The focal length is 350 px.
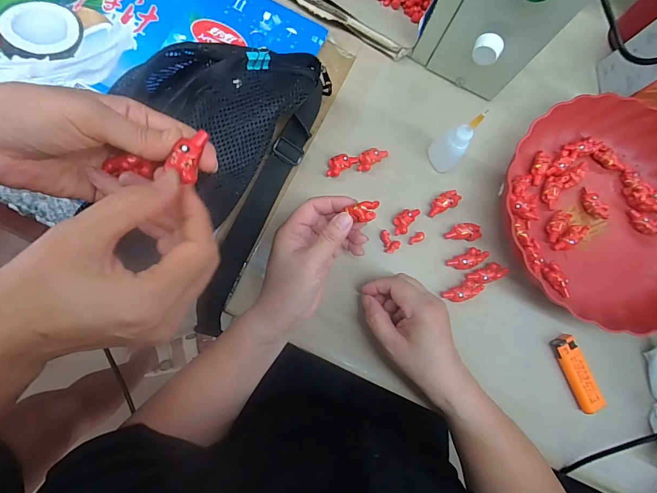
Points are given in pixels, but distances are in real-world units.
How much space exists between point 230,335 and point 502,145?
364 mm

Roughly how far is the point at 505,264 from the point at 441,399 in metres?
0.17

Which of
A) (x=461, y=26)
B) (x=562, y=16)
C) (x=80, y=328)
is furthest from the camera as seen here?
(x=461, y=26)

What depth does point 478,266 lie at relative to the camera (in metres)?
0.37

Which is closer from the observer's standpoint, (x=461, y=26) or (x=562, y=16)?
(x=562, y=16)

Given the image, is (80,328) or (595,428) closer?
(80,328)

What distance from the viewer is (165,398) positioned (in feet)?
1.02

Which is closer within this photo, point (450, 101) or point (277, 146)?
point (277, 146)

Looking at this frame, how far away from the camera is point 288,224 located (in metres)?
0.31

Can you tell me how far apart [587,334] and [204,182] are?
1.372ft

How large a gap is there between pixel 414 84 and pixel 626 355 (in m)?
0.38

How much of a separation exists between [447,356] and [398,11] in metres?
0.37

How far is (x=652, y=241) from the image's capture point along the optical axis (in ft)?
1.26

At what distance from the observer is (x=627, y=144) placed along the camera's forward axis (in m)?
0.40

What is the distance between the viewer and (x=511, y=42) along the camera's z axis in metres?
0.33

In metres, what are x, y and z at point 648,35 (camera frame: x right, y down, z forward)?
(0.337, -0.221, 0.368)

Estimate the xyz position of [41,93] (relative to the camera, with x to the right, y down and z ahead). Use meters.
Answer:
(-0.155, -0.082, 0.191)

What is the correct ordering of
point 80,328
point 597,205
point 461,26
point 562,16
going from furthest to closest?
point 597,205 > point 461,26 > point 562,16 > point 80,328

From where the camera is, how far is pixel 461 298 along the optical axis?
1.161 ft

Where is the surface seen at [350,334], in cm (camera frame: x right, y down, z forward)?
(2.2, 9.1, 35.3)

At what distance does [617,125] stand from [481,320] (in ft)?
0.89

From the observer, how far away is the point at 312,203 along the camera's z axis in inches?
12.28

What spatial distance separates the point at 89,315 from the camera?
160 mm
